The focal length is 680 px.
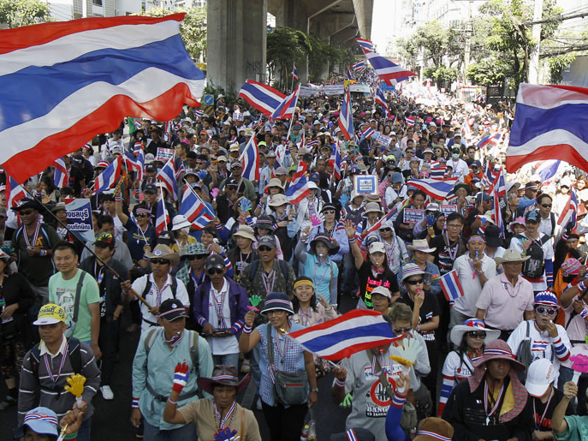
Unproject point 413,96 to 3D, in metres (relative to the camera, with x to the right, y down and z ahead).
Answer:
(9.88, -10.23, 56.25)

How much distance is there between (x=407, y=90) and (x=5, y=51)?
6292 cm

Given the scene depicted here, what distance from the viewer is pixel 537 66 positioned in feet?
88.2

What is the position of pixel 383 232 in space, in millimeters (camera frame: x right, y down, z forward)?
(1008, 136, 7714)

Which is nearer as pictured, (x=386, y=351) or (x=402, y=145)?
(x=386, y=351)

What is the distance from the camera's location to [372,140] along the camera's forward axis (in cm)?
1865

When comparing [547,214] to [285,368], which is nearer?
[285,368]

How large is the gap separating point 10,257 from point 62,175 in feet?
15.4

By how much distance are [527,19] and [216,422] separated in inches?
1661

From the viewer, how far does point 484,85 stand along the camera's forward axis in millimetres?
51454

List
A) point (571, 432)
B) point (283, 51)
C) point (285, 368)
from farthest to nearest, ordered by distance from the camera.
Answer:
point (283, 51), point (285, 368), point (571, 432)

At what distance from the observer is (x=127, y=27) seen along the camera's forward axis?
21.3 ft

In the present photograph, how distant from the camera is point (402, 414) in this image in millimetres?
4679

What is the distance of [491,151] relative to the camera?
19971 millimetres

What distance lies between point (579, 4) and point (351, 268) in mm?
61284

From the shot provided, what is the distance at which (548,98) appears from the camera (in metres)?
6.85

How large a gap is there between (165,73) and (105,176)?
450 centimetres

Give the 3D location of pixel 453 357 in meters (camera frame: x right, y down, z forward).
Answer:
(1.18, 1.02, 5.04)

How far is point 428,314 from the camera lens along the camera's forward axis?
20.2 feet

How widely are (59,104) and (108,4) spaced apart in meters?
72.8

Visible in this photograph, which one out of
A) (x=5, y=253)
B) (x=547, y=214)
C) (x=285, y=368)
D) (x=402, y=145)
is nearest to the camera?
(x=285, y=368)

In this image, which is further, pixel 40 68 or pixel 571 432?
pixel 40 68

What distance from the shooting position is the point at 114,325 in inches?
284
